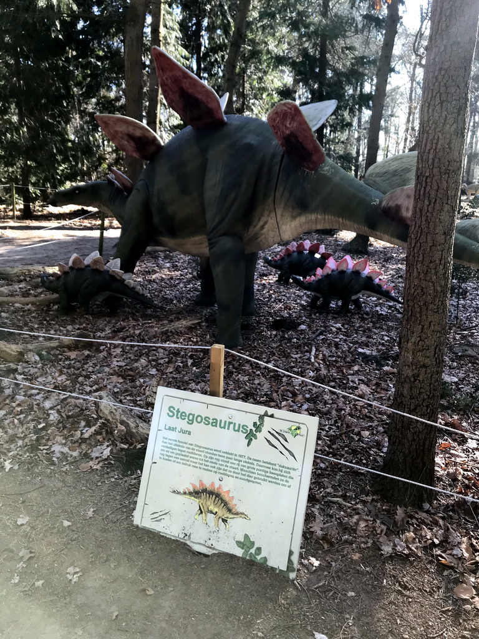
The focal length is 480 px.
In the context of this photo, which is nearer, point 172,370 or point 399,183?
point 399,183

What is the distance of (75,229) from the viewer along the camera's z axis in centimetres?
1467

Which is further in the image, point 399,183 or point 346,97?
point 346,97

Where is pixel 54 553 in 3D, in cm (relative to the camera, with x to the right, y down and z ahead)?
(-103, 130, 268)

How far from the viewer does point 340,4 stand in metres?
14.4

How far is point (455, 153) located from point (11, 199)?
17.3m

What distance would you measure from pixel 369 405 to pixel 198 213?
253 cm

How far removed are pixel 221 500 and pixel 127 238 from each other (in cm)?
389

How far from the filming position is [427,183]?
2.51 meters

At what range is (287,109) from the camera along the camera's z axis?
3852 mm

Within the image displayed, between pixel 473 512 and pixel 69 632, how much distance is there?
2333 millimetres

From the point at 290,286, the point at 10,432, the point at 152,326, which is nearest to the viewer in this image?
the point at 10,432

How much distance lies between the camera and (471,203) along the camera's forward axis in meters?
7.68

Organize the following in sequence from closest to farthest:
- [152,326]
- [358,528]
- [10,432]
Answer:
[358,528], [10,432], [152,326]

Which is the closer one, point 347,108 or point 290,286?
point 290,286

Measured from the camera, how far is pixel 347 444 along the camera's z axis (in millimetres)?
3523

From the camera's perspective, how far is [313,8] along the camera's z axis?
535 inches

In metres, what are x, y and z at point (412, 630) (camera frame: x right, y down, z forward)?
(0.82, 1.47, 2.28)

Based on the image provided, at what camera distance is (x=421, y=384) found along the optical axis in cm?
275

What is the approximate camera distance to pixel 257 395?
4203mm

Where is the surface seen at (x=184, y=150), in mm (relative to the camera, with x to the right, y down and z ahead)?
(-562, -1737, 4977)

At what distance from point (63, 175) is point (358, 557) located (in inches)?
657

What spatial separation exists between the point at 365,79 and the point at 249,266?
1138 centimetres
